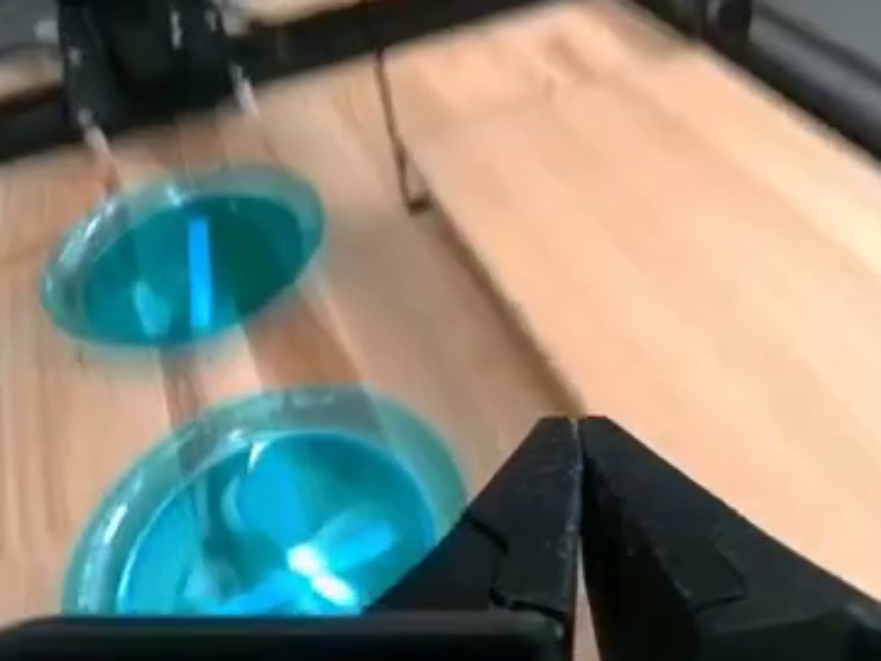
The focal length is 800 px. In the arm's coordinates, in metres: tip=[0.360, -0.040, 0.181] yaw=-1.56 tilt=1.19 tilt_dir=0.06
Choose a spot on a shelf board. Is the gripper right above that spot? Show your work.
Shelf board: at (811, 238)
Spot straight below the gripper: below the image
Error right in the image ≈ 0.113 m
Error up in the image ≈ 0.222 m
Image right, in the arm's axes = (cos(yaw), sin(yaw)) = (cos(-1.56), sin(-1.56)) = (0.011, -1.000)
Image up, in the arm's axes = (-sin(yaw), cos(yaw)) = (1.000, 0.011)
Move = error right * image right + error up * image up = 0.113 * (0.011, -1.000) + 0.222 * (1.000, 0.011) = (0.223, -0.111) m
New position = tip + move = (0.360, -0.040) + (0.223, -0.111) = (0.583, -0.151) m
Distance to move = sqrt(0.223^2 + (-0.111)^2) = 0.249 m
Lined up (within 0.02 m)? 0.249 >= 0.02, so no
